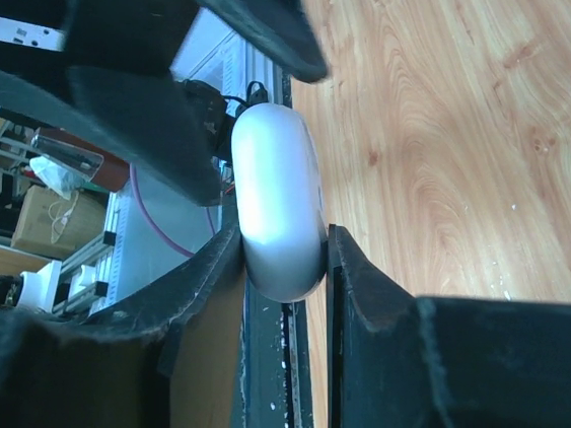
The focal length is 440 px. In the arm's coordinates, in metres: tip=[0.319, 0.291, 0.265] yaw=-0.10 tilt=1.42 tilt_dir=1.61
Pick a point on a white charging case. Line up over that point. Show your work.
White charging case: at (276, 173)
Where the gripper would land: (530, 327)
Gap right in the image ≈ 0.019 m, ignoring height (the point only appears left of the landing spot because of the viewpoint)
Gap up in the image ≈ 0.008 m
Image right, in the arm's axes = (cos(yaw), sin(yaw)) = (cos(-0.10), sin(-0.10)) = (0.995, -0.100)
Image up, in the arm's axes = (-sin(yaw), cos(yaw)) = (0.100, 0.995)
Move = gap right × image right + gap up × image up = 0.019 × (0.995, -0.100) + 0.008 × (0.100, 0.995) = (0.020, 0.006) m
Goal = tip + move = (0.319, 0.291) + (0.020, 0.006) = (0.339, 0.297) m
Length of the move = √(0.020² + 0.006²) = 0.021 m
Lined up before the move (within 0.02 m)? 0.021 ≥ 0.02, so no
